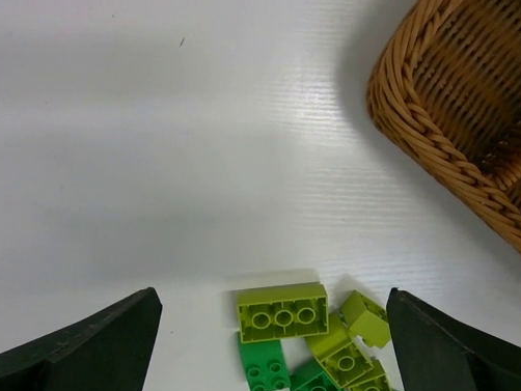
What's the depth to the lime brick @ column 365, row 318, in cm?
About 28.4 cm.
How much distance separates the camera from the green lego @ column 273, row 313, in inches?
Somewhere near 11.3 in.
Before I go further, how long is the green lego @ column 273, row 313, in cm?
around 6.4 cm
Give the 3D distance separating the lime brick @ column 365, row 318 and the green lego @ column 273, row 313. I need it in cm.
Just about 6.5 cm.
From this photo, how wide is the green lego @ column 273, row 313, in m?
I'd say 0.037 m.
